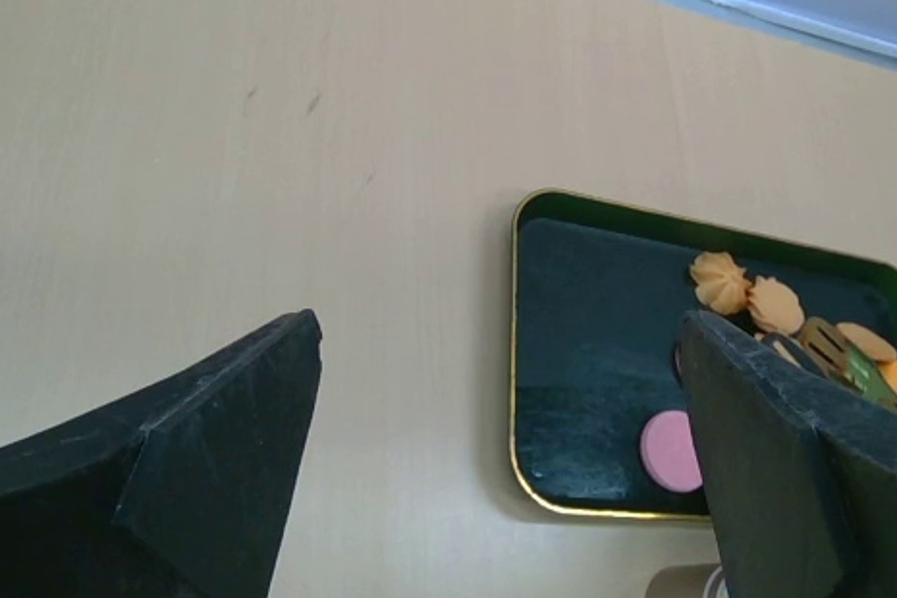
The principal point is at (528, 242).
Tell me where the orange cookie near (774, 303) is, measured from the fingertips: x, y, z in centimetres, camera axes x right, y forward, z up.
(16.2, 32.8, -2.3)

